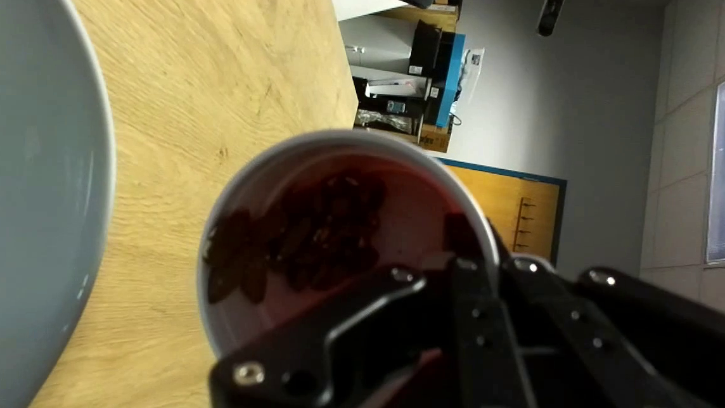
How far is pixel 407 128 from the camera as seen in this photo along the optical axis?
3530mm

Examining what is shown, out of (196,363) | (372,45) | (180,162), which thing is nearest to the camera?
(180,162)

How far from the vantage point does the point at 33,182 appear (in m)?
0.176

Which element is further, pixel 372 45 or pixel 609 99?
pixel 609 99

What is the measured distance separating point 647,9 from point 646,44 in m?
0.323

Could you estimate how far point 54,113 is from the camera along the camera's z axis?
0.167m

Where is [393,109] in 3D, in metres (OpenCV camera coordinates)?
(0.235, -0.702, 3.454)

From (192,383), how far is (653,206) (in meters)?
4.126

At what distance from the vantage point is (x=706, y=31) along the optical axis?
11.407ft

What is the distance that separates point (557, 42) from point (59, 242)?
446.5cm

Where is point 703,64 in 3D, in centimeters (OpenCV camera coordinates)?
(257.6, -105.6, 344.2)

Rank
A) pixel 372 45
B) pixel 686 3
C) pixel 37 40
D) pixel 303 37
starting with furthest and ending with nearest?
pixel 686 3 → pixel 372 45 → pixel 303 37 → pixel 37 40

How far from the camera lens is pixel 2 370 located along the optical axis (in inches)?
6.61

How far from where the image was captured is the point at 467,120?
400.3cm

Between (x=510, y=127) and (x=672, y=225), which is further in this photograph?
(x=510, y=127)

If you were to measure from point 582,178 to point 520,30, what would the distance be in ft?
4.574

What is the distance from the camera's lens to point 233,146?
430 millimetres

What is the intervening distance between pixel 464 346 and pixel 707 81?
167.07 inches

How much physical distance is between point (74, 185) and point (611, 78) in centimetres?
451.3

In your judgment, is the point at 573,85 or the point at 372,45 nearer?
the point at 372,45

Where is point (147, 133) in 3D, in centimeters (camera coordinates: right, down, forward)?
(-13.8, -4.5, 30.2)

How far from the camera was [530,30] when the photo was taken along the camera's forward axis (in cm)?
403.0

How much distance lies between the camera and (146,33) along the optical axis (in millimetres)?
283
